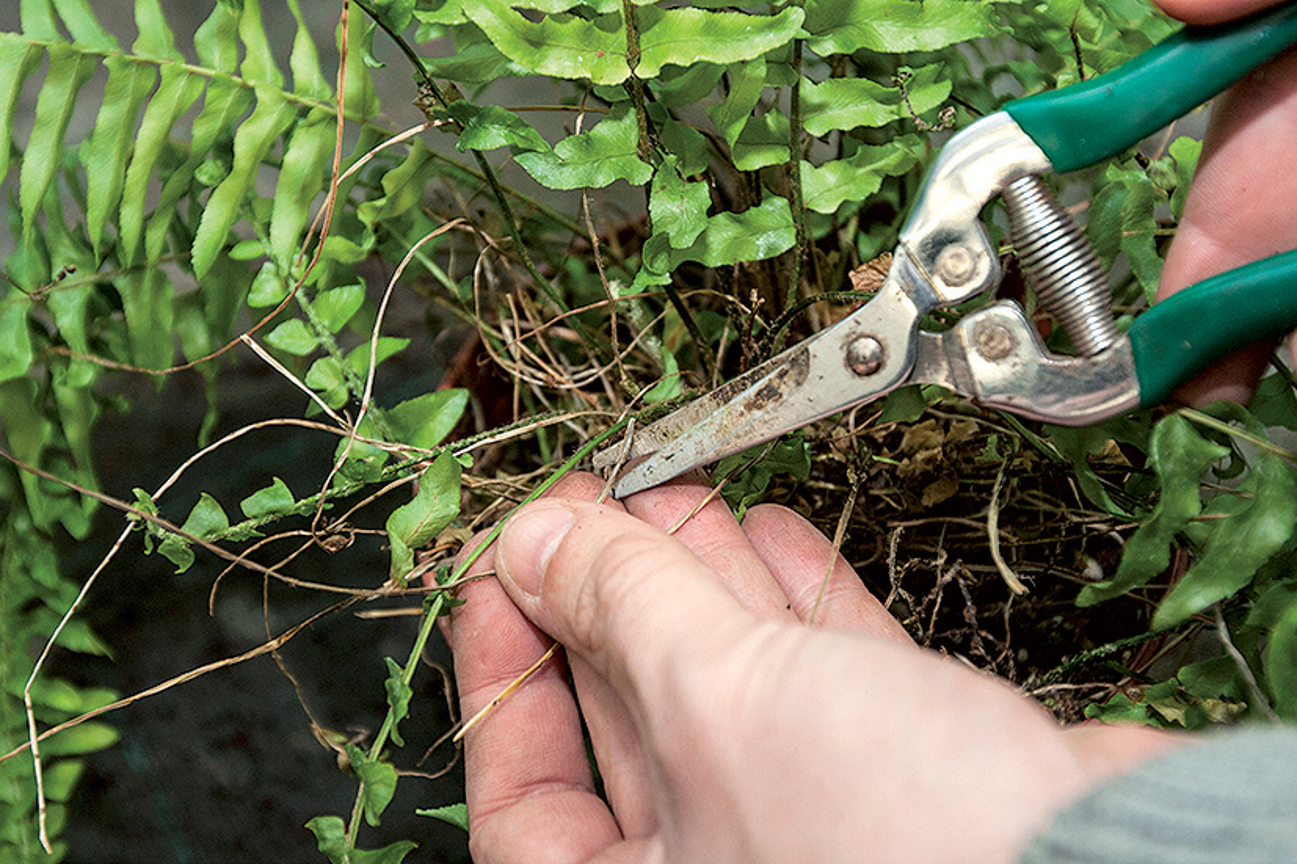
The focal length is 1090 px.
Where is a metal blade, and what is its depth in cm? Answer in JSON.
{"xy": [784, 391], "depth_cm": 20.2}
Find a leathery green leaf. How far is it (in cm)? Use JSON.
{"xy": [113, 140], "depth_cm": 22.2}
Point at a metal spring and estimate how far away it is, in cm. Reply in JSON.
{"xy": [1060, 265], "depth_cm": 18.6}
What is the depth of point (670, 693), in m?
0.174
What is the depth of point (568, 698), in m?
0.241
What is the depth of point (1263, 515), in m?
0.182
